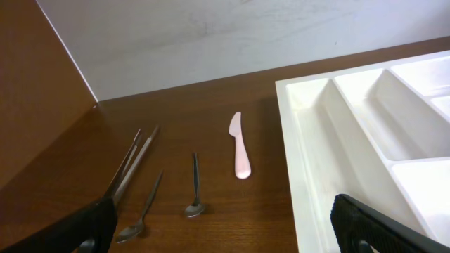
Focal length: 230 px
If the pale plastic knife @ (242, 171) slides right in the image, does the sideways gap between it and the large metal spoon @ (131, 230) get smaller?
No.
Consider two statements: the large metal spoon @ (131, 230) is to the right of the pale plastic knife @ (242, 171), and the large metal spoon @ (131, 230) is to the left of the pale plastic knife @ (242, 171). Which statement holds, the second claim or the first claim?
The second claim.
